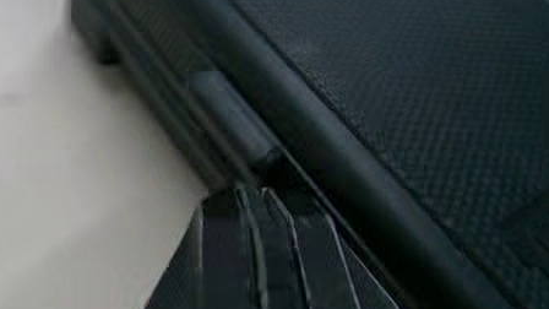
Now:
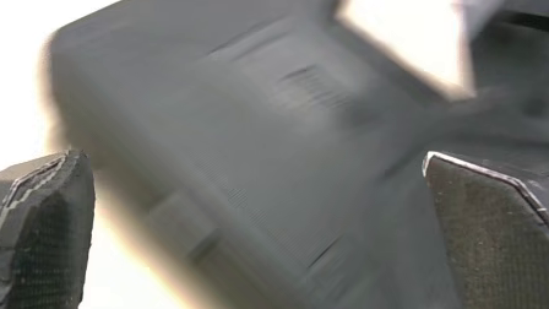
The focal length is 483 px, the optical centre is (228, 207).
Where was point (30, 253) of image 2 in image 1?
on the gripper
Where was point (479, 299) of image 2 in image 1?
on the gripper
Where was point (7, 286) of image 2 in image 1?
on the gripper
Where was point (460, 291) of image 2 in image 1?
on the gripper
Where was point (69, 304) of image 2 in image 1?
on the gripper
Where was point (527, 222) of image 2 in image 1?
on the gripper
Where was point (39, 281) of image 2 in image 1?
on the gripper
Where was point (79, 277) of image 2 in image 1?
on the gripper
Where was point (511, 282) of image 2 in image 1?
on the gripper
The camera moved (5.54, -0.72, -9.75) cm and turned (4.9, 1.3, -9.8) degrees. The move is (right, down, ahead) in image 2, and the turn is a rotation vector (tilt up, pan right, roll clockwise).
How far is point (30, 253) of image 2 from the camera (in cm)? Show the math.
Same point in image 1: it moves with the camera, so can't triangulate
Depth by eye ≈ 6.4 cm
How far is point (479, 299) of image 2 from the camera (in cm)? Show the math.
Same point in image 1: it moves with the camera, so can't triangulate
Depth by eye ≈ 8.2 cm
